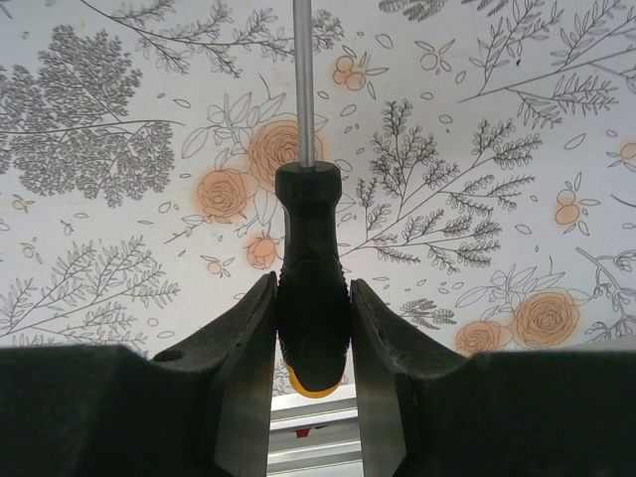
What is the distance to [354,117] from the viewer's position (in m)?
0.199

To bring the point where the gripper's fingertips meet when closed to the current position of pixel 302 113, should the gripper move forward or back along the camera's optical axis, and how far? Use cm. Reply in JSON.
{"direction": "back", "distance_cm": 2.9}

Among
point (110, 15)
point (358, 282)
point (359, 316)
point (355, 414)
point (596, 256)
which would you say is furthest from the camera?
point (355, 414)

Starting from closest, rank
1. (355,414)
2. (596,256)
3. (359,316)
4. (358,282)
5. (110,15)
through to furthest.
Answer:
(359,316)
(358,282)
(110,15)
(596,256)
(355,414)

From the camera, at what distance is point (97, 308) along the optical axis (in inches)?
9.36

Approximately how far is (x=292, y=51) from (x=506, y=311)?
18.9 cm

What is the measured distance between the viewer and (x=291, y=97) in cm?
19.7

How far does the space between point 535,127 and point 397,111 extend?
71 mm

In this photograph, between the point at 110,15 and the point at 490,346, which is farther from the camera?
the point at 490,346

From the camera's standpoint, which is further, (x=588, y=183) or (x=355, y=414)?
(x=355, y=414)

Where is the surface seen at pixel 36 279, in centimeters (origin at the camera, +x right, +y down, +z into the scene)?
(-17.1, 2.6, 23.3)

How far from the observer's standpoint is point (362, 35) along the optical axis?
18.7cm

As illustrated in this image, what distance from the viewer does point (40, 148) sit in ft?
0.683

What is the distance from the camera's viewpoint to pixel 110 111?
201 mm

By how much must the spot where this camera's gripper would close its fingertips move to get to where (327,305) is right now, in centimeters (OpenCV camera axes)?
(0.4, 0.3, -2.1)

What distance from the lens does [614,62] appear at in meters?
0.188

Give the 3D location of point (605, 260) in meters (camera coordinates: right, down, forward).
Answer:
(0.163, 0.014, 0.220)

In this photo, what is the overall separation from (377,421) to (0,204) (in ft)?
0.811

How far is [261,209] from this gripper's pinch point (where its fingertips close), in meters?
0.081

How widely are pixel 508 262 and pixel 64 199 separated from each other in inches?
9.97

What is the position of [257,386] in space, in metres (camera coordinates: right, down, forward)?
(-0.013, 0.032, 0.083)

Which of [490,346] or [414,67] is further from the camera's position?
[490,346]

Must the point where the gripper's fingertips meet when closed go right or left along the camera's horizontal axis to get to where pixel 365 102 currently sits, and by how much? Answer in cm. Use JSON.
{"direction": "right", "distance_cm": 2.4}

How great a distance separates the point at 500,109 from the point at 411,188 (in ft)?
0.191

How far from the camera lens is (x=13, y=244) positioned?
0.742 feet

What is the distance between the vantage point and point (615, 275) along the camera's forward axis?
223 millimetres

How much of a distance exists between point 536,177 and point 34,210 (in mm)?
278
